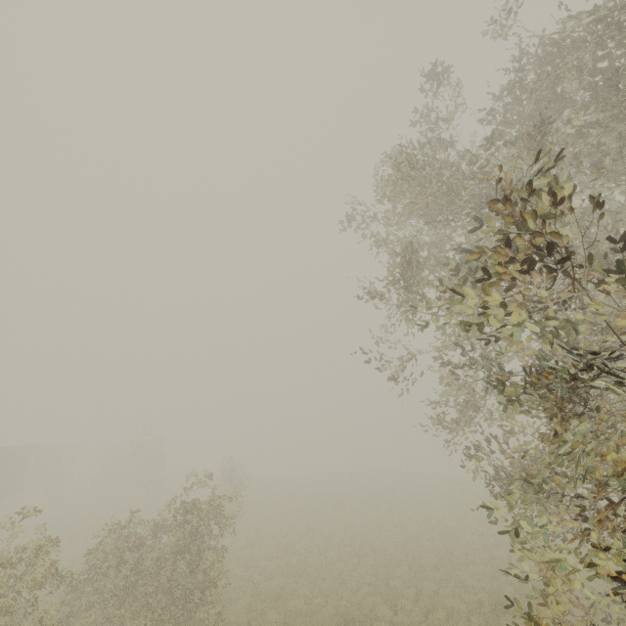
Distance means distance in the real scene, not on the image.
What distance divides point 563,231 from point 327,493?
1294 inches

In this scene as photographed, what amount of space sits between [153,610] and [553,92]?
1688 cm

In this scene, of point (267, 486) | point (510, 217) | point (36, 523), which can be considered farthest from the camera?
point (267, 486)

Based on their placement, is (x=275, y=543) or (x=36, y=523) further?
(x=36, y=523)

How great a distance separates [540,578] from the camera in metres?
4.18

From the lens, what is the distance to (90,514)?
26234mm

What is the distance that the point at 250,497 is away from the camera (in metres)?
30.3

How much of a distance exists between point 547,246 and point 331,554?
18229 mm

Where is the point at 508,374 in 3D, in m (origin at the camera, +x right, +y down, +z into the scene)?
(2.35, 0.74, 3.77)

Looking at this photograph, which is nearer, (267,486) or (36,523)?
(36,523)

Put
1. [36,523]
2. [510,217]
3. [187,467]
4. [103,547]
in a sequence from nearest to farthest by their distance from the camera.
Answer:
[510,217] → [103,547] → [36,523] → [187,467]

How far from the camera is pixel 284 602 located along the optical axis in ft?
36.8

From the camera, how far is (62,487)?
3238cm

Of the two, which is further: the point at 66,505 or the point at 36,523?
the point at 66,505

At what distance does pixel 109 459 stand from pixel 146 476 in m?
17.2

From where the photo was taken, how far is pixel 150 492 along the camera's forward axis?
32.8 meters

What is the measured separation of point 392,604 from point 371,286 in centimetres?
1197

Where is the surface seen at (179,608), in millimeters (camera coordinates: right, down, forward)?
(-4022, 8914, 9430)

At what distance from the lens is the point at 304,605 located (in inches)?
437
